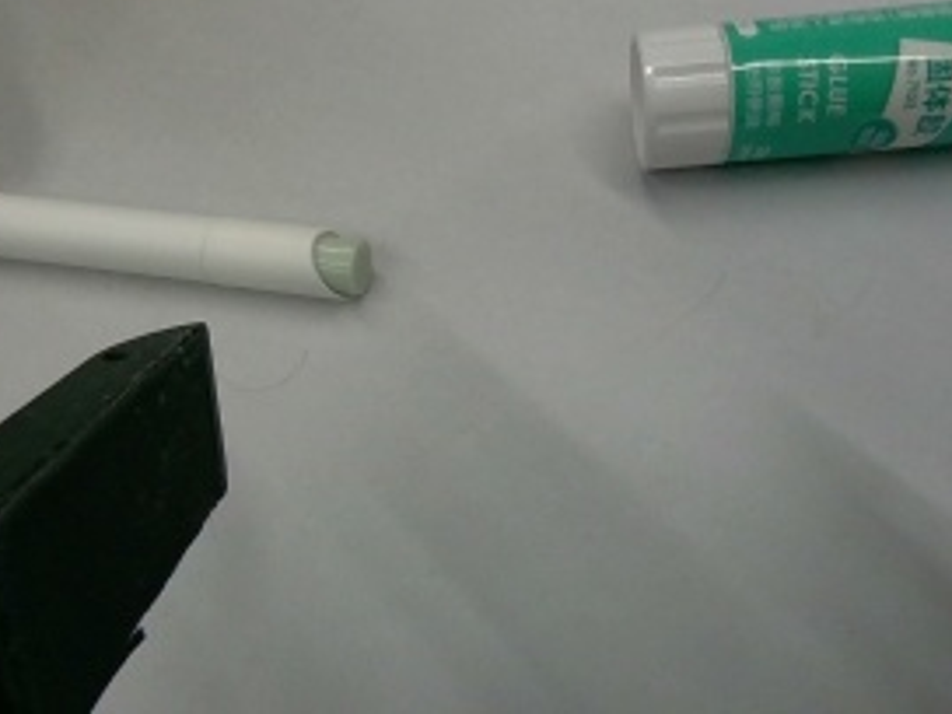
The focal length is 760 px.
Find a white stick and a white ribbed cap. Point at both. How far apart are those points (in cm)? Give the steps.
White stick: pixel (225, 250), depth ≈ 13.5 cm
White ribbed cap: pixel (677, 57), depth ≈ 12.9 cm
Gap across the image ≈ 8.5 cm
Depth gap = 13.5 - 12.9 = 0.6 cm
Distance = √(gap across the image² + depth gap²) = √(8.5² + 0.6²) = 8.5 cm
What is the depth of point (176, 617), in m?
0.115
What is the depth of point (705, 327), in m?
0.131
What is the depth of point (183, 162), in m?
0.160
